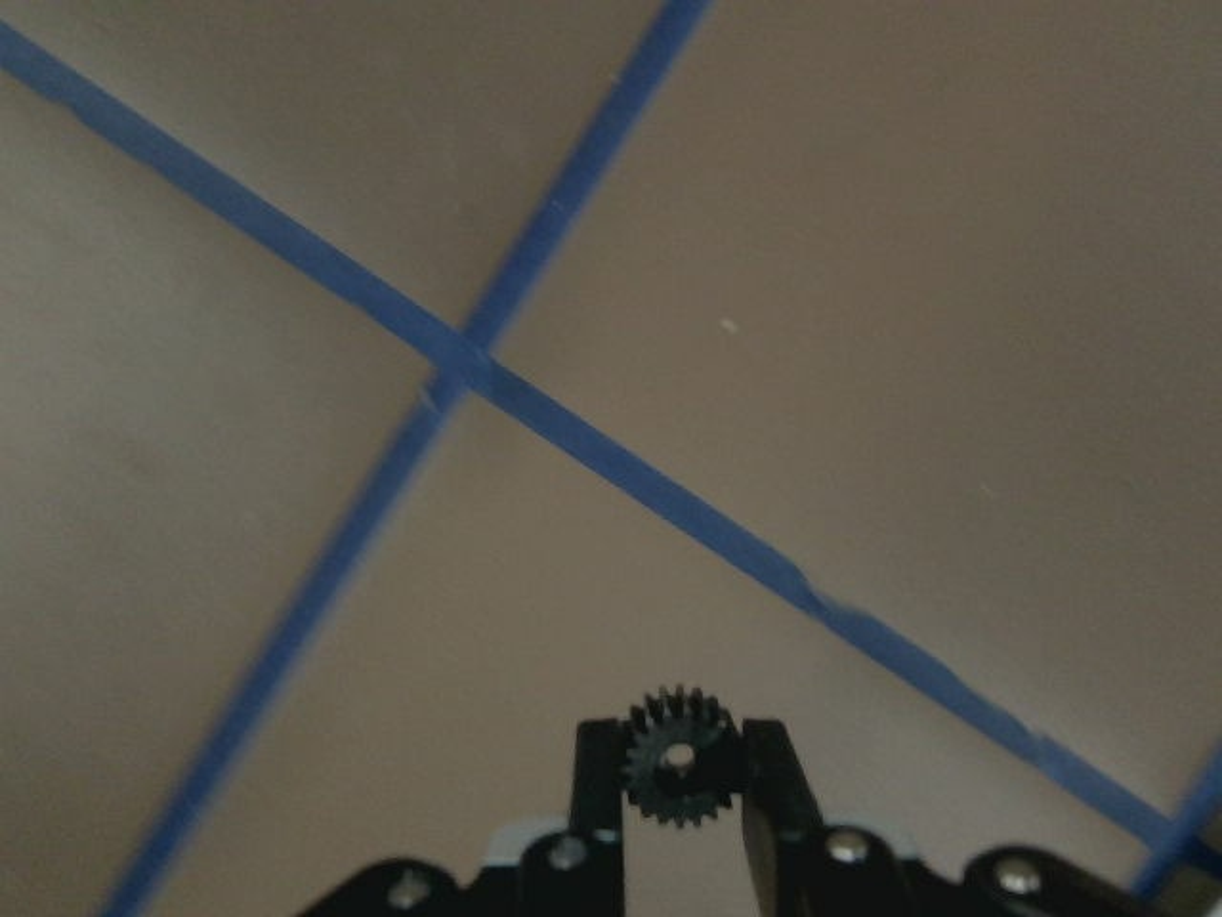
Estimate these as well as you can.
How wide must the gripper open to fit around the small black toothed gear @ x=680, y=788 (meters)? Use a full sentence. A gripper closing on the small black toothed gear @ x=680, y=788 needs an opening of about 0.019 m.
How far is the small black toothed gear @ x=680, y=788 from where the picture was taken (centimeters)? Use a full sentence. The small black toothed gear @ x=680, y=788 sits 14.8 cm from the camera.
